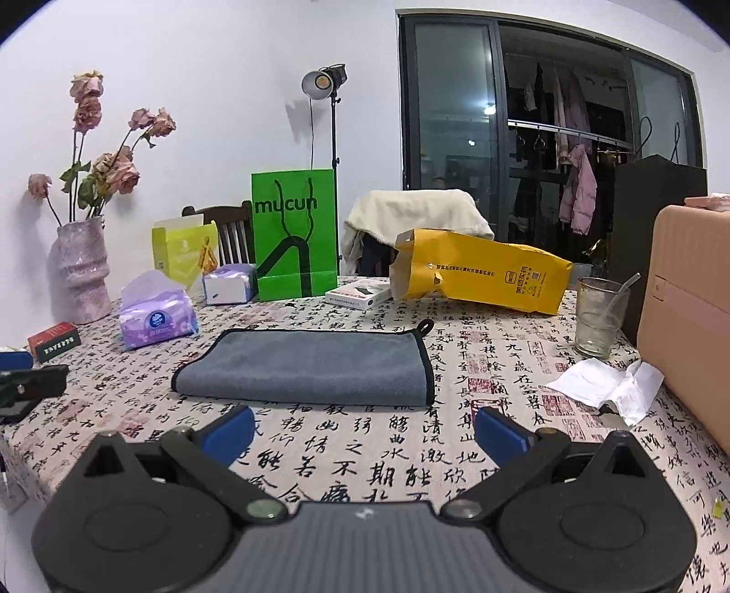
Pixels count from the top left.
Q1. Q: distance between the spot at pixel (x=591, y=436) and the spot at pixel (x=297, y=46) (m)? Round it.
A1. Roughly 2.4 metres.

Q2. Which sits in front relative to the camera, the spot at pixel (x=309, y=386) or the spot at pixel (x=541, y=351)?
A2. The spot at pixel (x=309, y=386).

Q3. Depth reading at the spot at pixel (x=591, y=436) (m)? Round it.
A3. Roughly 0.3 metres.

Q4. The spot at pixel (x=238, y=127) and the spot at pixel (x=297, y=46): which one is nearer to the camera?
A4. The spot at pixel (x=238, y=127).

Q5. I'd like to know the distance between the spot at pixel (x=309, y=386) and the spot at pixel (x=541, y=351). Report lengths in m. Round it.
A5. Roughly 0.3 metres.

